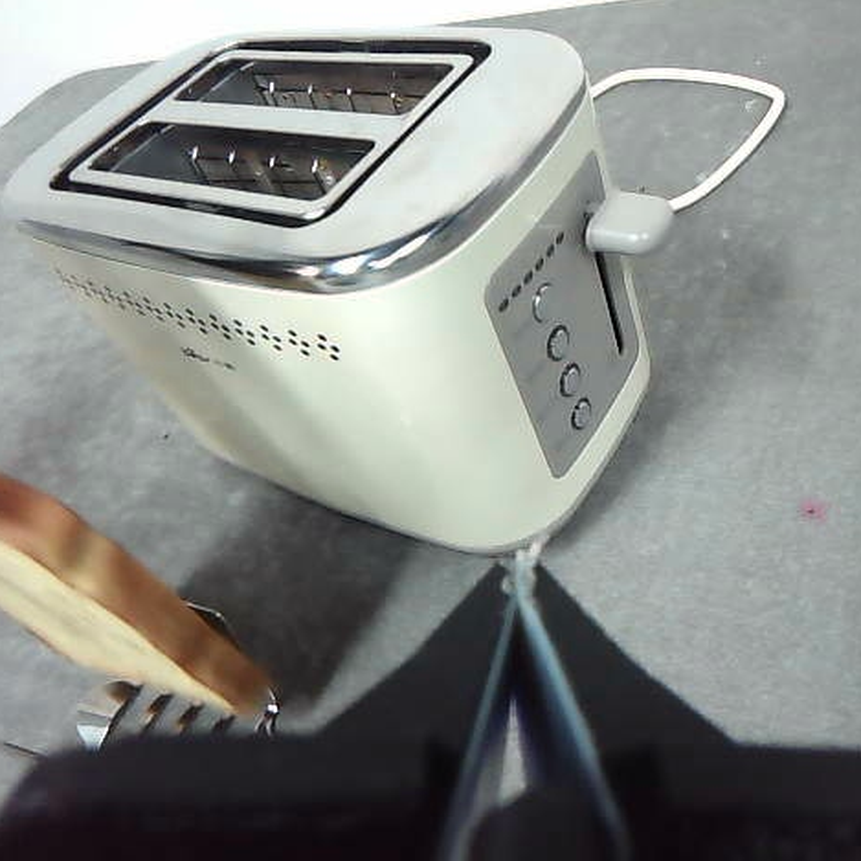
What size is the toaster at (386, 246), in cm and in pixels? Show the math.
Real size: about 27.4 cm
Endpoints: (208, 45), (593, 478)
Size in pixels = sqrt((593 - 208)^2 + (478 - 45)^2) = 579 px
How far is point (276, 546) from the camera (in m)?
0.423
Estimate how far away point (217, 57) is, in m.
0.388
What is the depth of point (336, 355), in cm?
28.1
